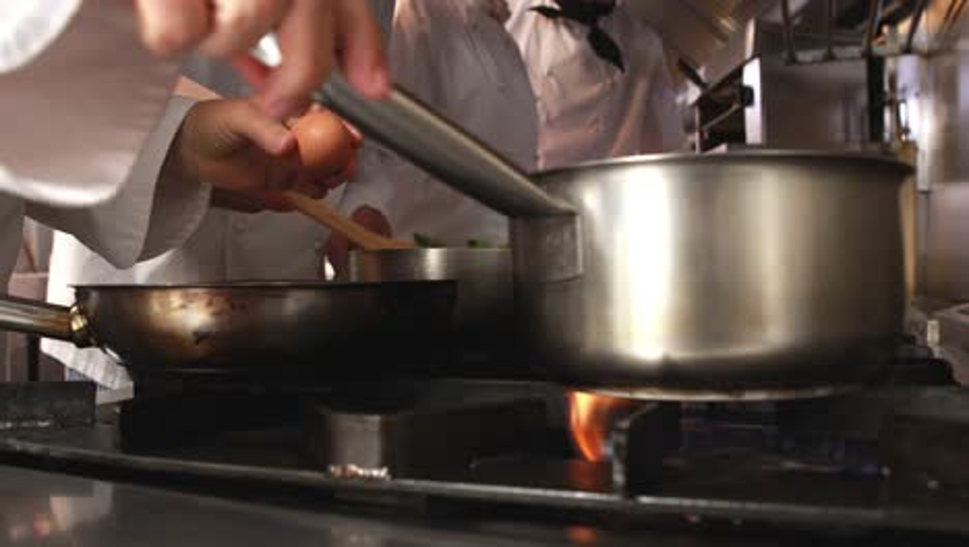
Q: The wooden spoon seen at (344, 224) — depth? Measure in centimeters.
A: 119.3 cm
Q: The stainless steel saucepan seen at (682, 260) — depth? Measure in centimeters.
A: 74.6 cm
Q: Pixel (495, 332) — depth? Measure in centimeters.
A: 106.9 cm
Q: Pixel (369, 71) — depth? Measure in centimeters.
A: 71.2 cm
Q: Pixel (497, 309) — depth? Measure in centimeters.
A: 106.8 cm
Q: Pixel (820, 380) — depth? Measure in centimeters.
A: 75.9 cm
